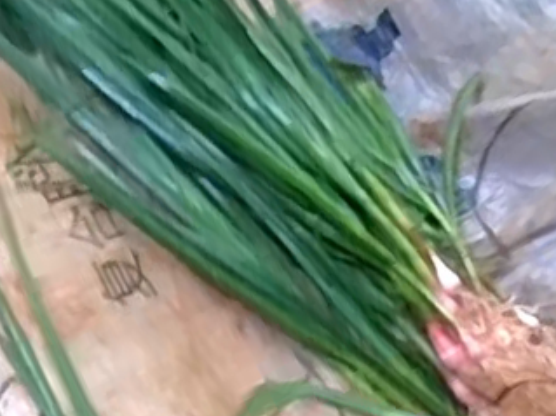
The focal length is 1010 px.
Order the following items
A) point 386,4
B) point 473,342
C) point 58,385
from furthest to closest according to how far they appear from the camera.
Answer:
point 386,4, point 473,342, point 58,385

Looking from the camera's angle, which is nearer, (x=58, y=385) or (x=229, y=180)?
(x=58, y=385)

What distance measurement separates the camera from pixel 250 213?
26.67 inches

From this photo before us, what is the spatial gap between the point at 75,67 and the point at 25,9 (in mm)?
71

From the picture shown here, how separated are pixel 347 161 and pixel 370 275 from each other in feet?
0.261

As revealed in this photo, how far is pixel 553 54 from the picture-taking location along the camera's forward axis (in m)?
0.674

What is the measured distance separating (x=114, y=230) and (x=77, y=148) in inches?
2.39

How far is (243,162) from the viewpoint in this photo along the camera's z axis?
677 millimetres

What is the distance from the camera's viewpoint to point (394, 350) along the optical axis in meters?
0.661

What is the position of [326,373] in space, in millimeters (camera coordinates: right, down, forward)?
(32, 108, 655)

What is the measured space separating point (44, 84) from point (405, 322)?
0.293 m

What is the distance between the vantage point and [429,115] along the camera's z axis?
0.708 m

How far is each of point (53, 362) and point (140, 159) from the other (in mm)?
168

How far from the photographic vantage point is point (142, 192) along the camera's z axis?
0.671 metres

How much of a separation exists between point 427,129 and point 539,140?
0.080 m

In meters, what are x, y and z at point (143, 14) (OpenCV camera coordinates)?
(-0.095, -0.138, 0.725)

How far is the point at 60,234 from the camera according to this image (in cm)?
63.8

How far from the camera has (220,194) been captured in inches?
27.04

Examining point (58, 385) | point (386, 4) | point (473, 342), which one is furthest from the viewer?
point (386, 4)

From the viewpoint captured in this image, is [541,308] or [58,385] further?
[541,308]

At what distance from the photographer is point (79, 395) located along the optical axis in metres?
0.567

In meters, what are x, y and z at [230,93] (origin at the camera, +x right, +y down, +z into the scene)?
(-0.032, -0.078, 0.687)
